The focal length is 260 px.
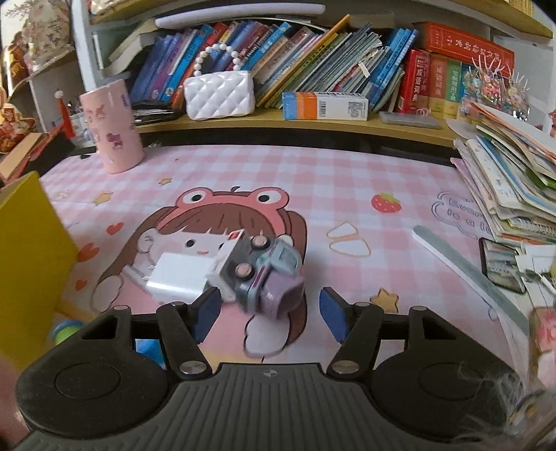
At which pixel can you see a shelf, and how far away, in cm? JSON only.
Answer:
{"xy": [312, 124], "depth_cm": 41.2}

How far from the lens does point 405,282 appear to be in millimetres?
207

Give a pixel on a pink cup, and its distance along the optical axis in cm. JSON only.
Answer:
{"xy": [113, 132], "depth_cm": 37.0}

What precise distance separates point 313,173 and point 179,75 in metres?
0.376

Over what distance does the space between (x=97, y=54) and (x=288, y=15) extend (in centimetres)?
42.5

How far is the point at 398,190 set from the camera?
31.2 cm

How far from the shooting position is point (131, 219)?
30.7cm

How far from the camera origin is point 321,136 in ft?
1.443

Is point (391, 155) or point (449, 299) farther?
point (391, 155)

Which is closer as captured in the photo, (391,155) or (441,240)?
(441,240)

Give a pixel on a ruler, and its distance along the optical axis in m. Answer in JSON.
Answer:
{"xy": [468, 270], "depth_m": 0.199}

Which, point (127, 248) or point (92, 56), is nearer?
point (127, 248)

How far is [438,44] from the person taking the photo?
0.316m

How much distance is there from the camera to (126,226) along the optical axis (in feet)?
0.974

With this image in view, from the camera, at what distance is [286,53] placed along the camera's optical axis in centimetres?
39.7

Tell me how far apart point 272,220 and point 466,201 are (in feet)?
0.913

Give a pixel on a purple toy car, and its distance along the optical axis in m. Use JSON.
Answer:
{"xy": [274, 274], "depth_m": 0.181}

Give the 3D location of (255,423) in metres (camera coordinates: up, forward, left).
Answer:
(-0.037, 0.040, 0.002)

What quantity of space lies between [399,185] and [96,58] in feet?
2.158

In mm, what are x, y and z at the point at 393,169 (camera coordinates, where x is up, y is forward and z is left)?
(93, 355, -191)

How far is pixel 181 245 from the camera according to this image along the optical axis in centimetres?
26.3

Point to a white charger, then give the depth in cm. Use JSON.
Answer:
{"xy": [180, 277], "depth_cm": 19.7}
